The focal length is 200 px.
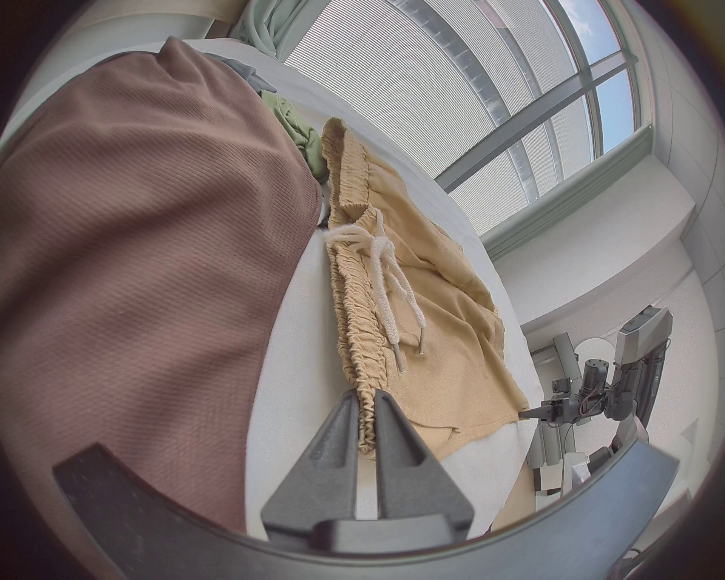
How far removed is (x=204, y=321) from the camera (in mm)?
71

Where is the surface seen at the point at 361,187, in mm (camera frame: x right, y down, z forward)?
(0, -94, 167)

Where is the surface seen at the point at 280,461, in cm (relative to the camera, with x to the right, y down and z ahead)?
(-4.1, 8.7, 7.4)

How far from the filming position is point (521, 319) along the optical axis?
1.602 meters

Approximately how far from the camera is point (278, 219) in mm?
110

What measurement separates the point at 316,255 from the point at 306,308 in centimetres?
5.0

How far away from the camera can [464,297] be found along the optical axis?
25.6 cm

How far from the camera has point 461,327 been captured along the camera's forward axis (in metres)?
0.225

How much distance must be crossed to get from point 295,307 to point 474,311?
254 mm

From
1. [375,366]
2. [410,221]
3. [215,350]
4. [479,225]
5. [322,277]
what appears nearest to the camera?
[215,350]

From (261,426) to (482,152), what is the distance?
5.586 feet

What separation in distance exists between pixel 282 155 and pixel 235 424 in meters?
0.165

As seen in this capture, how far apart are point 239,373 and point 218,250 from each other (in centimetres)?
5.9

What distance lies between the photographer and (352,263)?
0.419 feet

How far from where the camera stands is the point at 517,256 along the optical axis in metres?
1.704

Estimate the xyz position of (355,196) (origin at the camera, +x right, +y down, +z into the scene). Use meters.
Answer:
(-0.006, -0.081, 0.159)

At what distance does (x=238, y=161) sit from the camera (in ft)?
0.279

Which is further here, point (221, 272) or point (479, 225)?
point (479, 225)

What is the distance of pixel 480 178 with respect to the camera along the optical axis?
1223 millimetres

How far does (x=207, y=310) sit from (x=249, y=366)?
0.108ft

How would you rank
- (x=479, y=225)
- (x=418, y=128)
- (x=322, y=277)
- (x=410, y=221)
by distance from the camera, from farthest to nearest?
1. (x=479, y=225)
2. (x=418, y=128)
3. (x=410, y=221)
4. (x=322, y=277)

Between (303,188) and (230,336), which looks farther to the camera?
(303,188)
